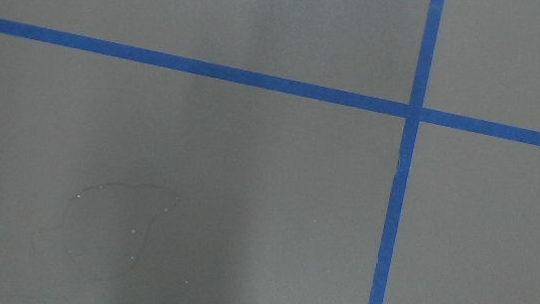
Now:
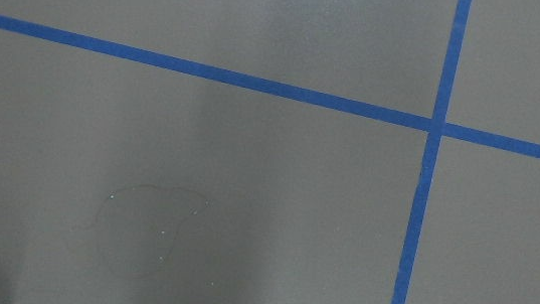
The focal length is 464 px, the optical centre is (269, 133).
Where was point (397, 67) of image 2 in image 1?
[373, 52]
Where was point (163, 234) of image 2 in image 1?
[134, 232]
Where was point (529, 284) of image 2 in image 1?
[510, 270]
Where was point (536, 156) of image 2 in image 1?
[516, 140]
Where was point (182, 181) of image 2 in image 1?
[152, 177]
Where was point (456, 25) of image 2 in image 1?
[432, 6]
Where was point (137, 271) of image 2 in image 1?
[108, 272]
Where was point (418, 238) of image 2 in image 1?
[397, 227]
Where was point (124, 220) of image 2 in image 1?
[92, 220]
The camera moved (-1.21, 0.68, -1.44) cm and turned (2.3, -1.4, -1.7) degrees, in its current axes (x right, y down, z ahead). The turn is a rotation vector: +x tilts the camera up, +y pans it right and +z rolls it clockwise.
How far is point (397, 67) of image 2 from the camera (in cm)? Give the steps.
Match in image 1: (373, 52)
Lens distortion: small
Corrected for the turn = (373, 52) rotated by (-2.3, 1.4, 1.7) degrees = (386, 74)
Parallax in x = 386 - 397 = -11 px
Pixels from centre = 386 - 269 = 117 px
Depth = (focal length * move right - pixels from centre * move ahead) / parallax = (464 * (-1.21) - 117 * (-1.44)) / (-11) = (-561.44 - (-168.48)) / (-11) = -392.96 / (-11) = 35.7 cm
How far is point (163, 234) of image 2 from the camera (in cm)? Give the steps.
Match in image 1: (134, 232)
Lens distortion: small
Corrected for the turn = (134, 232) rotated by (-2.3, 1.4, 1.7) degrees = (142, 247)
Parallax in x = 142 - 163 = -21 px
Pixels from centre = 142 - 269 = -127 px
Depth = (focal length * move right - pixels from centre * move ahead) / parallax = (464 * (-1.21) - (-127) * (-1.44)) / (-21) = (-561.44 - 182.88) / (-21) = -744.32 / (-21) = 35.4 cm
